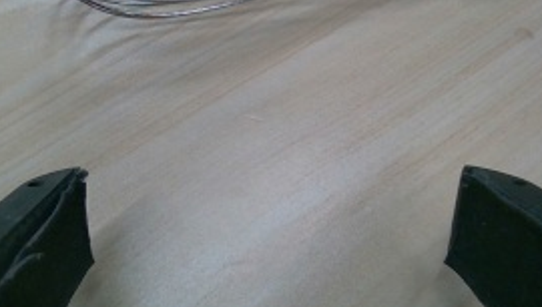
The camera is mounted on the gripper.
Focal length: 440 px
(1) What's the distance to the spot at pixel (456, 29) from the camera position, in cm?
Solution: Estimated at 15.6 cm.
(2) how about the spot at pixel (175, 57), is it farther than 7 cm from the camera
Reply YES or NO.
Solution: YES.
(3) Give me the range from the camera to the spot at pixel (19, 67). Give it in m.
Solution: Close to 0.129 m.
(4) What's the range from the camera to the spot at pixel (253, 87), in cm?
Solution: It's roughly 13.5 cm from the lens.
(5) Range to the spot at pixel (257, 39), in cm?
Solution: 14.4 cm.
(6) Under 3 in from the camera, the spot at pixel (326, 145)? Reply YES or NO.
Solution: NO.
